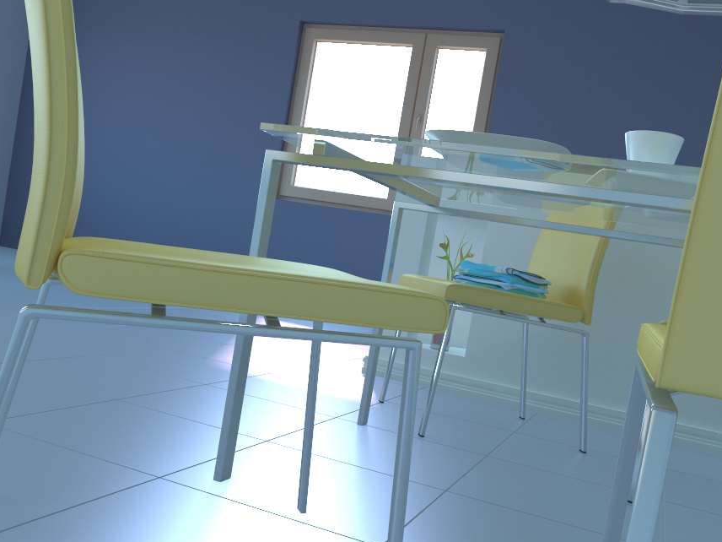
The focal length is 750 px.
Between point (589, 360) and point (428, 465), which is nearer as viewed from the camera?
point (428, 465)

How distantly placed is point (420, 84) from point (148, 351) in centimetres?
321

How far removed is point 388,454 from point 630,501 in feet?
1.66

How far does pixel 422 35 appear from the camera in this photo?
198 inches

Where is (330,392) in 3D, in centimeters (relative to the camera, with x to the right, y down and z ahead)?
(-9, 36, 219)

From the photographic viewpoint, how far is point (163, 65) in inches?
226

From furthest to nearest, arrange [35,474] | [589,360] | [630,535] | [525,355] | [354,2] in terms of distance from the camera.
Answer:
1. [354,2]
2. [589,360]
3. [525,355]
4. [35,474]
5. [630,535]

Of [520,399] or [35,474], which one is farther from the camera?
[520,399]

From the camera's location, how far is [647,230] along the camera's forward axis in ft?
7.66

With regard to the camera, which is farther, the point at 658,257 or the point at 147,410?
the point at 658,257

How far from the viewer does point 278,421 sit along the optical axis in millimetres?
1724

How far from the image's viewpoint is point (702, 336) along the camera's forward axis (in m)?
0.68

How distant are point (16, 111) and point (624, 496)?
6.33 metres

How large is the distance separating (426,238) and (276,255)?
110 inches

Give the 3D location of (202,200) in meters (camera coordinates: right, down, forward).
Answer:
(-1.17, -0.52, 5.57)

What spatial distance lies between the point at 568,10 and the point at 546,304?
3.34 metres

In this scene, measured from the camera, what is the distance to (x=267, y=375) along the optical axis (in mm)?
2302

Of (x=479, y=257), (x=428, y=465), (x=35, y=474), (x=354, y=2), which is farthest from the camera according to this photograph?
(x=354, y=2)

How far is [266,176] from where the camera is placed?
4.02ft

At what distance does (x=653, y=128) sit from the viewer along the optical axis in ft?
14.5

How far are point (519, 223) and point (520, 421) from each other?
2.53ft

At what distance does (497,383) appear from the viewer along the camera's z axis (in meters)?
2.49

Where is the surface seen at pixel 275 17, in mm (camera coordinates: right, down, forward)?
(-610, -1809, 5403)
